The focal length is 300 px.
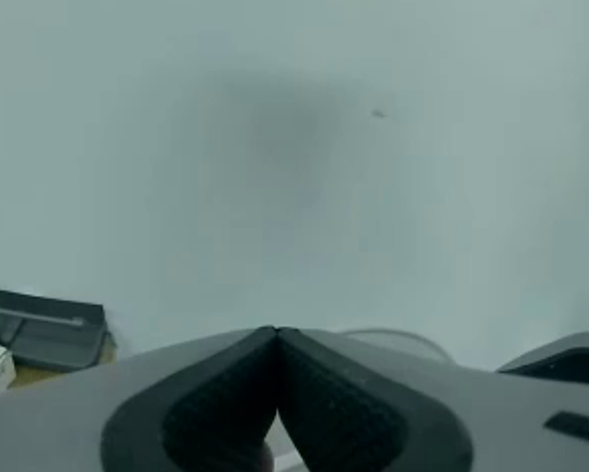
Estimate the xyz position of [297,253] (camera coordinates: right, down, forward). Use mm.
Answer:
(5, 27, 469)

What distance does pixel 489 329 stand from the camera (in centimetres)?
66.6

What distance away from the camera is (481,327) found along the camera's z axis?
65.3cm

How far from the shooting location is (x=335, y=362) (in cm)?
9.0

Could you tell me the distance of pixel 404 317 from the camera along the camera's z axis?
0.569m

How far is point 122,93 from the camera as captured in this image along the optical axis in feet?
1.103

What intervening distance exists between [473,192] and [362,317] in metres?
0.309

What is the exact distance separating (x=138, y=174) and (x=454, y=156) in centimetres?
51.8

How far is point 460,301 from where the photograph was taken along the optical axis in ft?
1.983

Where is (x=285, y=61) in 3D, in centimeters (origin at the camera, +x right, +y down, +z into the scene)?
(-0.9, -24.3, 38.1)

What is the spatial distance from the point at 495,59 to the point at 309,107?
0.403 metres

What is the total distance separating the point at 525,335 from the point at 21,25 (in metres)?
1.247

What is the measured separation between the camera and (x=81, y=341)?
38.2cm

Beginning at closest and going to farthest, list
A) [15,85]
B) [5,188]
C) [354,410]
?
[354,410]
[15,85]
[5,188]

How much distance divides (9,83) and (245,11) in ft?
1.166

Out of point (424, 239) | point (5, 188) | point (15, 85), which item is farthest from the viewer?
point (424, 239)

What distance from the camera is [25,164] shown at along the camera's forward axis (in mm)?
325

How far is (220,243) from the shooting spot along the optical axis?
433 mm

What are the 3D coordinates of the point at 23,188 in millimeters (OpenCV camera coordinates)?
(-383, -54, 333)

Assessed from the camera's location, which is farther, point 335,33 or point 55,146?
point 335,33

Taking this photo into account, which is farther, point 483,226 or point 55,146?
point 483,226

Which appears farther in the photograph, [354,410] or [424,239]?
[424,239]

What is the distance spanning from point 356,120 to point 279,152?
12.9 centimetres
